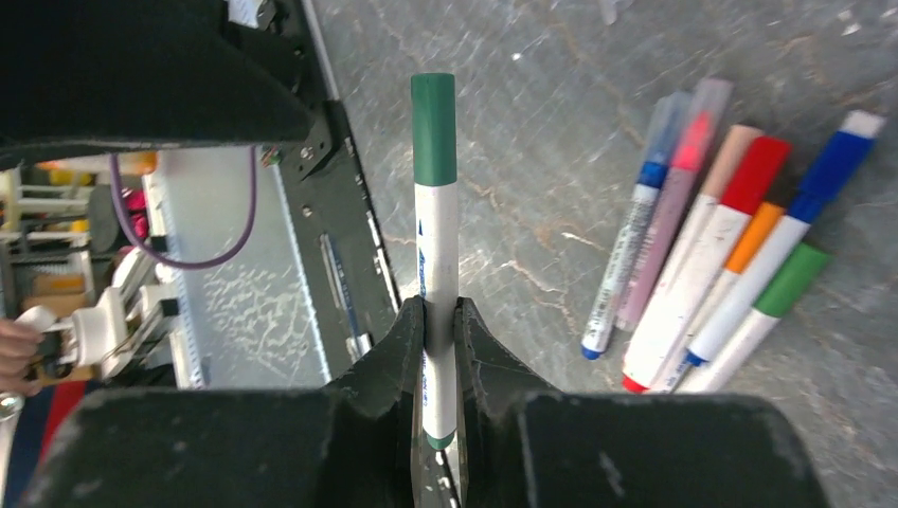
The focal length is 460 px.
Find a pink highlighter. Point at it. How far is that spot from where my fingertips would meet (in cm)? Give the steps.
Where the fingertips would meet: at (441, 307), depth ≈ 15.0 cm
Pink highlighter: at (712, 90), depth ≈ 19.2 cm
Forward = object depth - fingertip depth = 19.2 - 15.0 = 4.2 cm
Right of the fingertips ≈ 11.4 cm
Down from the fingertips ≈ -8.7 cm
Total distance = √(forward² + right² + down²) = √(4.2² + 11.4² + (-8.7)²) = 14.9 cm
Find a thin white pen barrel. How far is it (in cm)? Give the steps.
Position in the image: (631, 235)
Opposite edges: (591, 350), (648, 186)
Size in pixels = √((648 - 591)² + (350 - 186)²) = 174 px
Actual size ≈ 8.6 cm
Distance from the camera = focal length · actual size / size in pixels = 460 · 8.6 / 174 = 22.7 cm
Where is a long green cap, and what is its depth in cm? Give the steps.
Position in the image: (431, 85)
Opposite edges: (432, 73), (435, 185)
Size in pixels = √((435 - 432)² + (185 - 73)²) = 112 px
Actual size ≈ 3.0 cm
Distance from the camera = focal length · actual size / size in pixels = 460 · 3.0 / 112 = 12.3 cm
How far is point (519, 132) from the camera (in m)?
0.271
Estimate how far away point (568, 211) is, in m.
0.252
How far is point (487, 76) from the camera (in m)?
0.284
